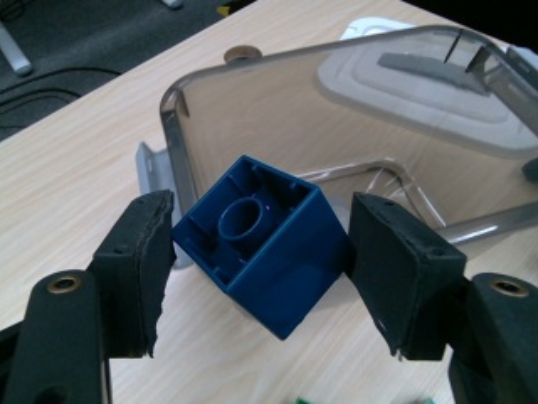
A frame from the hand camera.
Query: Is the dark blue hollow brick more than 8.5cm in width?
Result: No
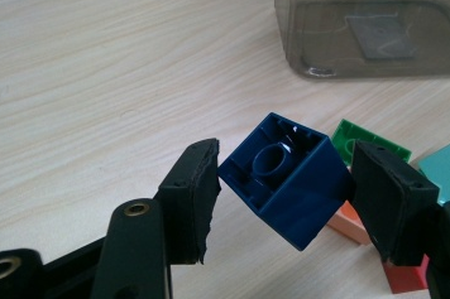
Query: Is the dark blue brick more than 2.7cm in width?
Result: Yes
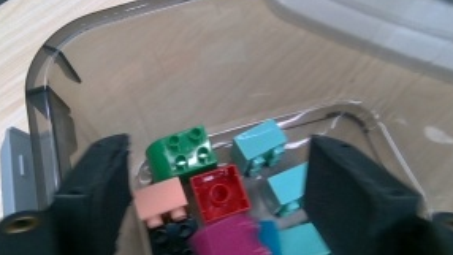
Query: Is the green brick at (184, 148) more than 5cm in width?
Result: No
